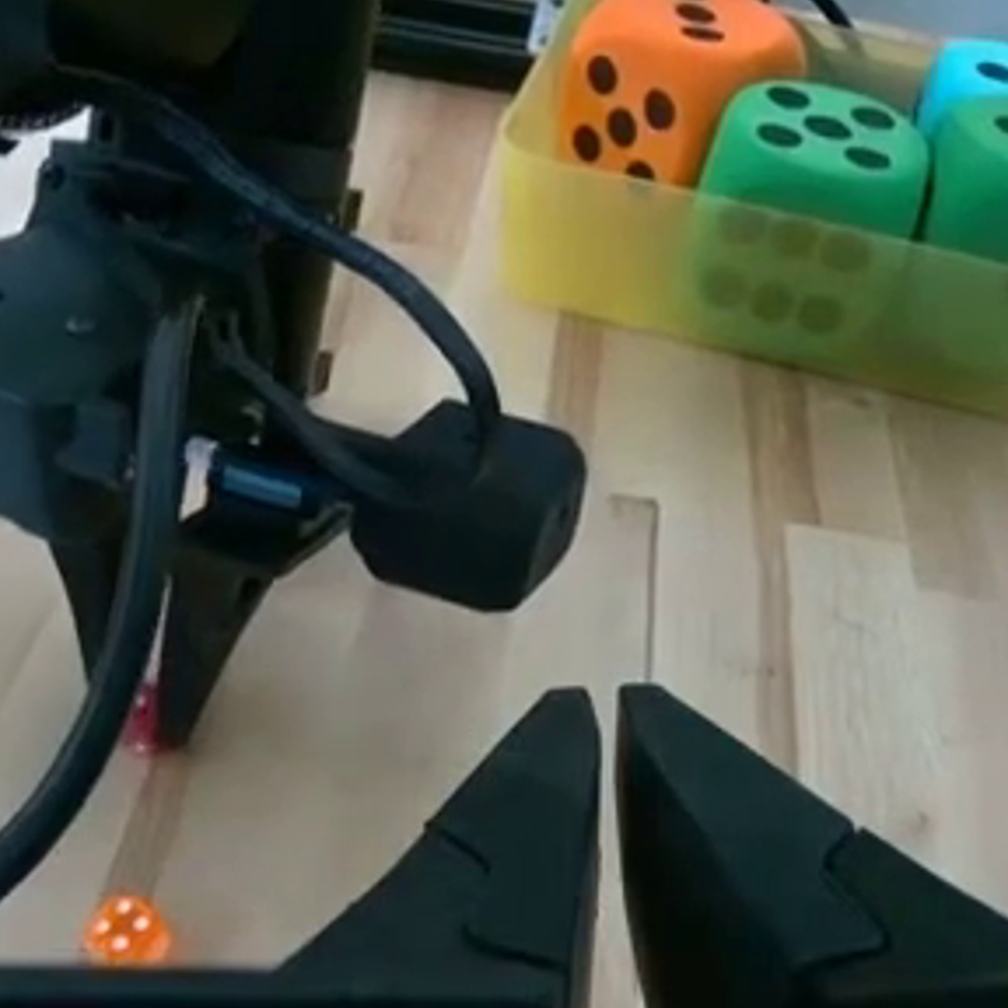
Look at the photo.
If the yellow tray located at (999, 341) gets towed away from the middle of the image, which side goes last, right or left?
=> left
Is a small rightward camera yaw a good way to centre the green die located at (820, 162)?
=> yes
